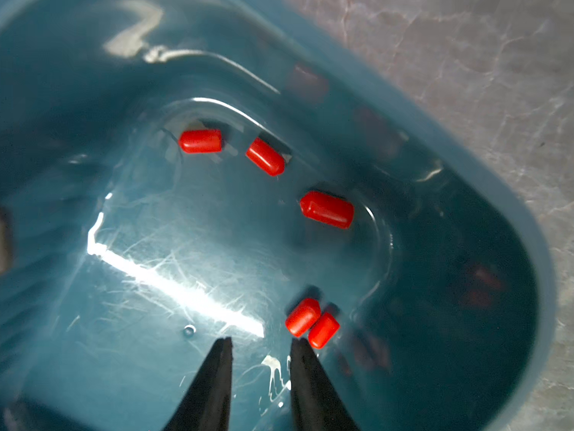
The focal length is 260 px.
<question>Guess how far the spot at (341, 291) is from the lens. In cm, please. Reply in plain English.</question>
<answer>13.9 centimetres from the camera.</answer>
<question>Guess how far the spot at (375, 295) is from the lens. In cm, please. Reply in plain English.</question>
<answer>13.9 centimetres from the camera.</answer>
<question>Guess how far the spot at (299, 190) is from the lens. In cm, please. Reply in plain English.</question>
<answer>12.3 centimetres from the camera.</answer>
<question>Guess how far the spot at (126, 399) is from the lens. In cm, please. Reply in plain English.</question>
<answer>13.8 centimetres from the camera.</answer>
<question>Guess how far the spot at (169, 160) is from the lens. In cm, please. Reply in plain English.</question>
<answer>11.1 centimetres from the camera.</answer>
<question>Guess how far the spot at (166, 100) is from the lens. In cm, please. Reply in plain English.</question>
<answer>10.5 centimetres from the camera.</answer>
